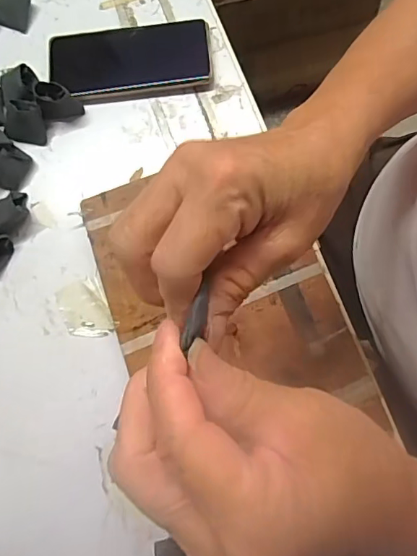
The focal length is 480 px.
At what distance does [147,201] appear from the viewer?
0.613 ft

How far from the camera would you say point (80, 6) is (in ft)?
1.562

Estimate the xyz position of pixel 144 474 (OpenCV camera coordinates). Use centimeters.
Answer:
(-1.9, 6.1, 18.0)

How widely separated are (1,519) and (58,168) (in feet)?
0.916

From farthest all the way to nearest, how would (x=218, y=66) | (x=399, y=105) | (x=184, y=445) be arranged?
(x=218, y=66) → (x=399, y=105) → (x=184, y=445)

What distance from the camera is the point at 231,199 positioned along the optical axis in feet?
0.563

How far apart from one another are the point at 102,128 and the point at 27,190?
89 millimetres

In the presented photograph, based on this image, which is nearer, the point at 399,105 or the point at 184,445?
the point at 184,445

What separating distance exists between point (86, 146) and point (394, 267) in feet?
1.005

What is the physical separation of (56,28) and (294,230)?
42.3 cm

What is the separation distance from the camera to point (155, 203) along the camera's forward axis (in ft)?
0.609

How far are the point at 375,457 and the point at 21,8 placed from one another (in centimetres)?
51.6

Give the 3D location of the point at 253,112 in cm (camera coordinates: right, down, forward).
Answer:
(4.4, -16.5, 44.7)

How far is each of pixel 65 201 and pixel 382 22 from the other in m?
0.320

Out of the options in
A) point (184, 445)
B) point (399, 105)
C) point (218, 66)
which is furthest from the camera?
point (218, 66)

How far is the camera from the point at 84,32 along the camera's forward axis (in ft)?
1.543

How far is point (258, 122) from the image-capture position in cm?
44.3

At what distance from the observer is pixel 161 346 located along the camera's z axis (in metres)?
0.180

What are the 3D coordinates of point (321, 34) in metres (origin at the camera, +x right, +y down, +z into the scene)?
(0.250, -0.541, 0.949)

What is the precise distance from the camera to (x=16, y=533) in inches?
16.88

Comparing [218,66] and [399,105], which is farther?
[218,66]

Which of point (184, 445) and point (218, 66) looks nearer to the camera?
point (184, 445)

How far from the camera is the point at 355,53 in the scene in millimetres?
253
